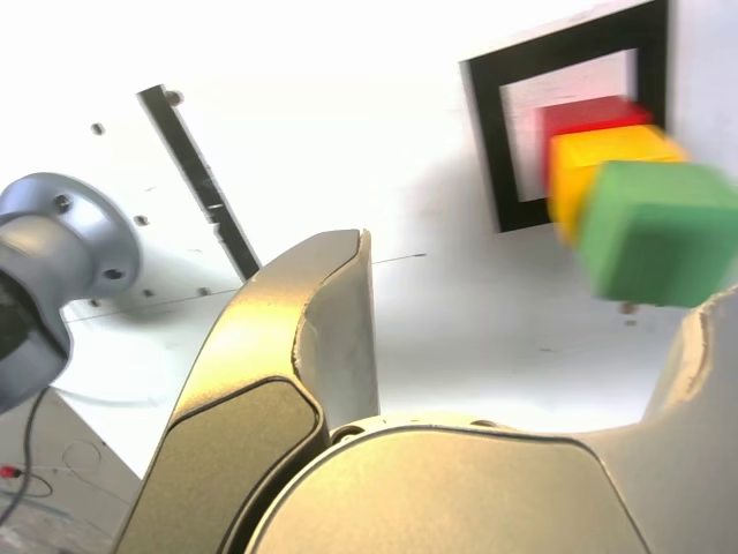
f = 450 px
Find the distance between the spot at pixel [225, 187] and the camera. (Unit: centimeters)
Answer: About 30.2 cm.
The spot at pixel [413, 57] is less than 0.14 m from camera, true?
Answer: no
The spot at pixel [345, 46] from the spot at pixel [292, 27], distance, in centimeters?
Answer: Around 3.0 cm, point to point.
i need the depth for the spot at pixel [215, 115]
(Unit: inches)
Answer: It's 10.8 in away.
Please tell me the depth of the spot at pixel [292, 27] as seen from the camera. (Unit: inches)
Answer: I'd estimate 9.5 in.
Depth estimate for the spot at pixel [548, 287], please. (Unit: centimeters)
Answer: It's about 30.7 cm away.
